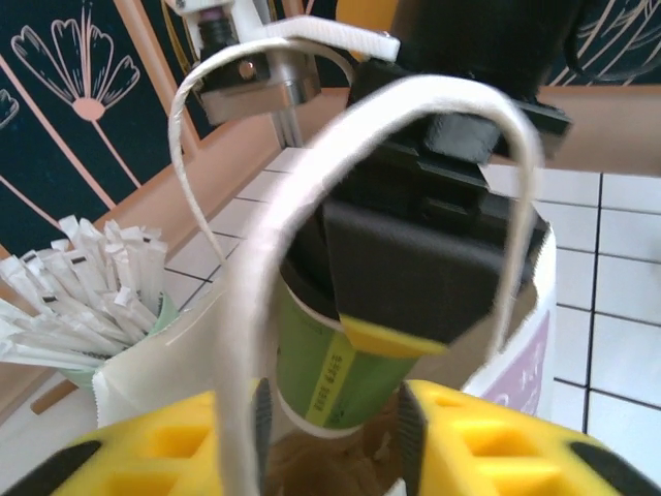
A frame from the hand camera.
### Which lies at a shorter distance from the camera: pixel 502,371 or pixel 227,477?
pixel 227,477

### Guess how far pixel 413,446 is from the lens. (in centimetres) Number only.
8.3

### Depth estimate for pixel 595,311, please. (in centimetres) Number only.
45.7

